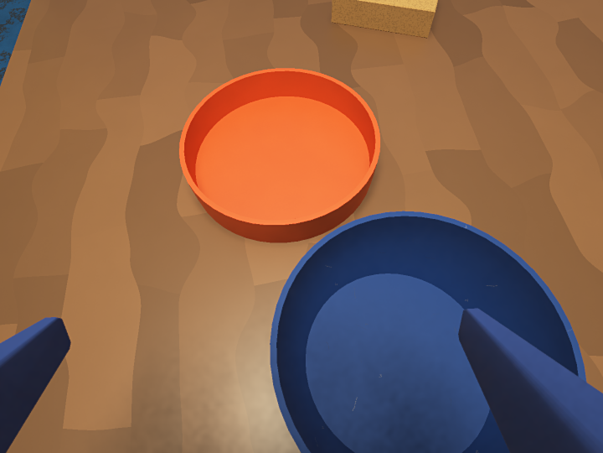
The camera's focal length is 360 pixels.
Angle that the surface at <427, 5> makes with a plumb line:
89 degrees
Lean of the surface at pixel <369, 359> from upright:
90 degrees
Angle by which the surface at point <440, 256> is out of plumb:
14 degrees
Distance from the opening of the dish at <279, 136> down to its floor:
0.022 m
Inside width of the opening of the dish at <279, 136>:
0.117 m
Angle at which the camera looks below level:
62 degrees
